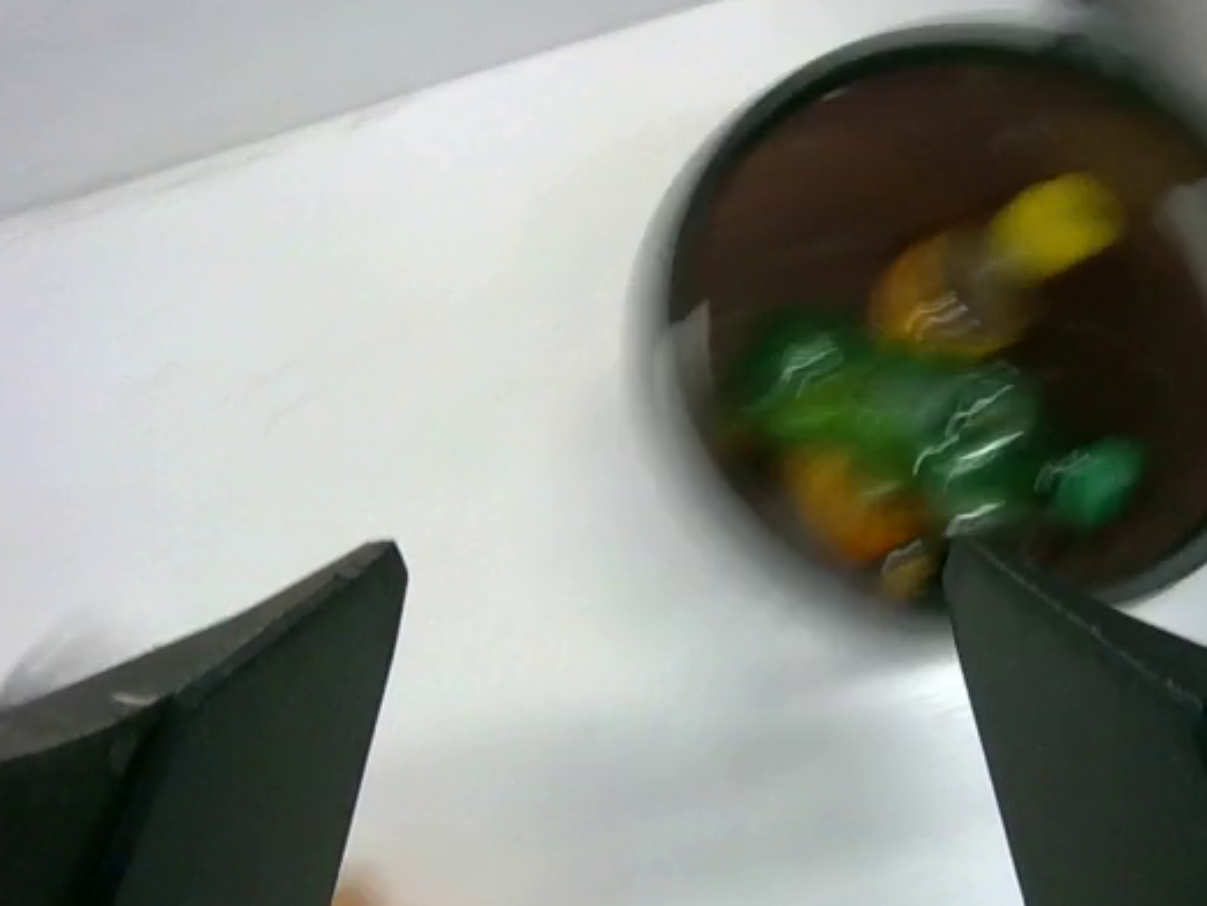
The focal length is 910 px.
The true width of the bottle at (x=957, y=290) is 0.044m.
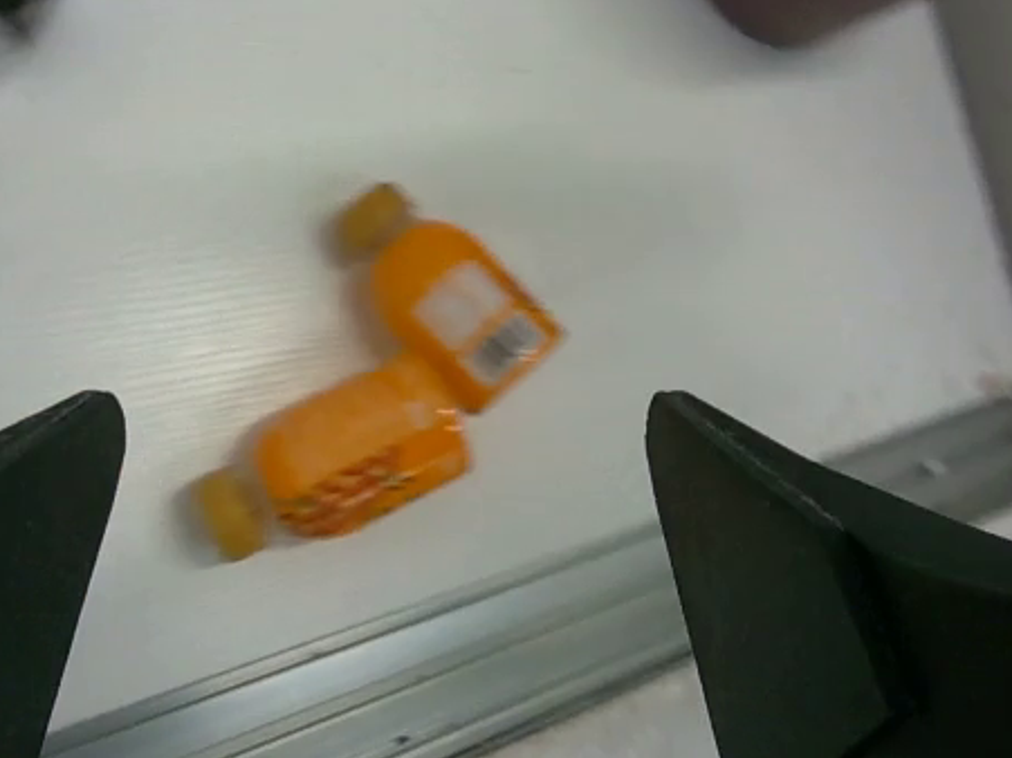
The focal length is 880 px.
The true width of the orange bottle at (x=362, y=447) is 0.057m.
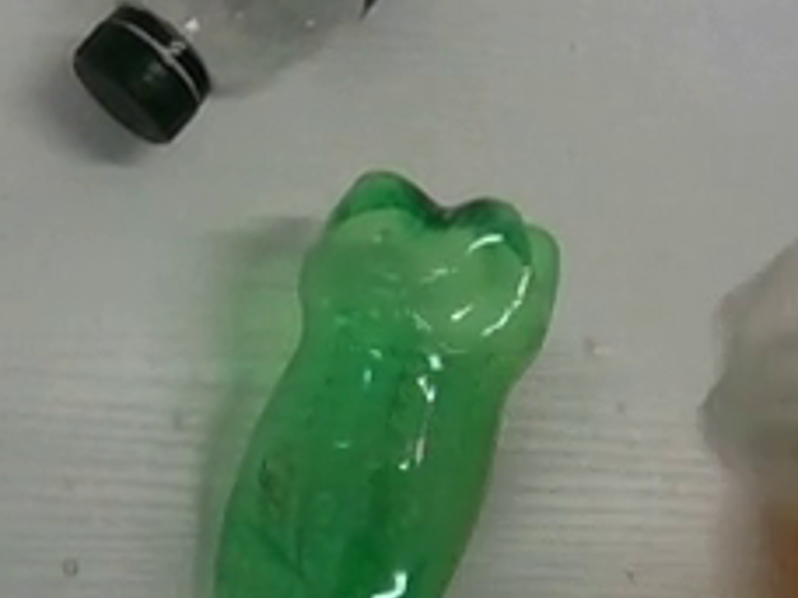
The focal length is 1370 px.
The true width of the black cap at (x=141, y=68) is 0.030m.
